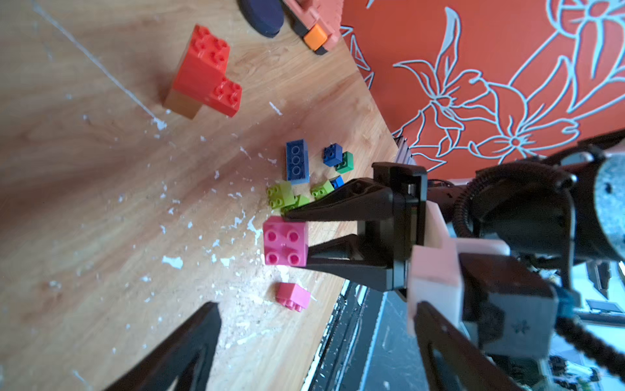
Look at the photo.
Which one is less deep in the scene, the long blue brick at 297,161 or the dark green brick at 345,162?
long blue brick

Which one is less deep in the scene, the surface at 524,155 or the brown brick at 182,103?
brown brick at 182,103

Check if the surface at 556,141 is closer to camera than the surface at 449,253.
No.

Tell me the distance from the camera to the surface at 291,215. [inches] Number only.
6.5

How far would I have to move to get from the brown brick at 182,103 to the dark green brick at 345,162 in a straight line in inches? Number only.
11.1

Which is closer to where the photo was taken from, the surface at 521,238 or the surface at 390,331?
surface at 521,238

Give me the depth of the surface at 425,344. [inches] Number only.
3.4

